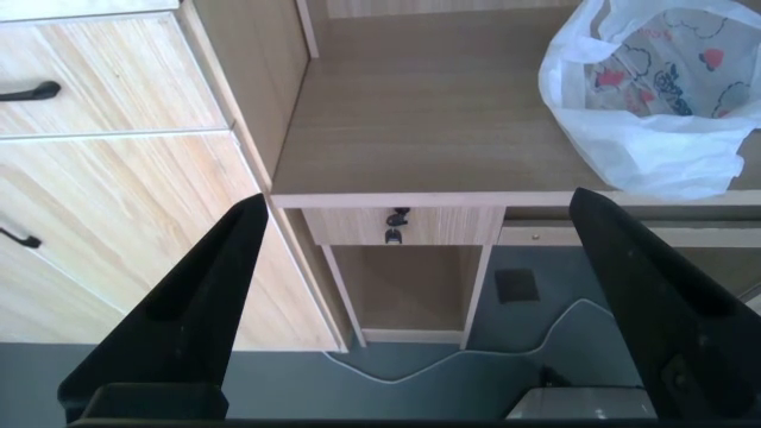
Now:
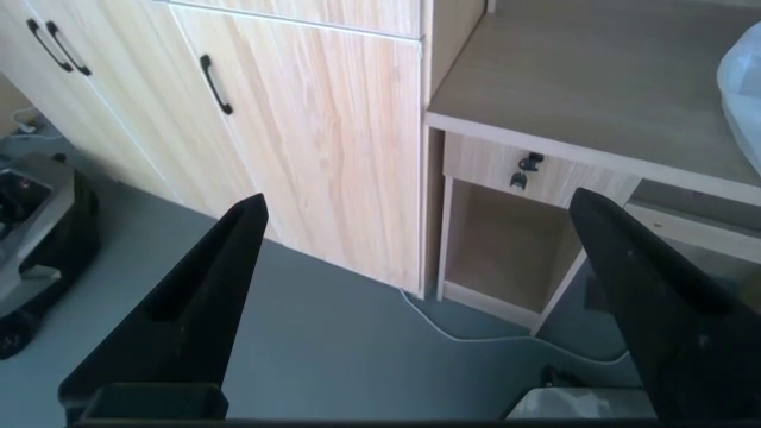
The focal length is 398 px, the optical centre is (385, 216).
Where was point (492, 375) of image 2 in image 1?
[438, 405]
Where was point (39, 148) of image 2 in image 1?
out of view
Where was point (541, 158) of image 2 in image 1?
[407, 210]
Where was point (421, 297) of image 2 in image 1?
[345, 351]
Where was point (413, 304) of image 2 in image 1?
[339, 361]
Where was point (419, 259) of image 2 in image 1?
[326, 324]
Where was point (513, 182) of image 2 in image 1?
[387, 238]
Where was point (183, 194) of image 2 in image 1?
[27, 334]
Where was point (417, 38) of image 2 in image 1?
[227, 127]
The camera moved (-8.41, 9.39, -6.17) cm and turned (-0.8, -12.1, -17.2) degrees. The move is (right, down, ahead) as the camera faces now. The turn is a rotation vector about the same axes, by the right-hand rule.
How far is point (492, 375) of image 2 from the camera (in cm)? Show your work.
In image 1: (438, 405)
Lens distortion: small
With the camera's turn undone = (438, 405) rotated by (0.8, 12.1, 17.2) degrees = (465, 425)
Parallax in y = 425 − 375 = 50 px
Pixels from centre = 425 − 216 = 209 px
Depth = (focal length × move down − pixels from centre × move ahead) ÷ parallax = (398 × 9.39 − 209 × (-6.17)) ÷ 50 = (3737.22 − (-1289.53)) ÷ 50 = 5026.75 ÷ 50 = 100.5 cm
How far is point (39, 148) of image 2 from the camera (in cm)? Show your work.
In image 1: out of view, so can't triangulate
Depth ≈ 143.0 cm
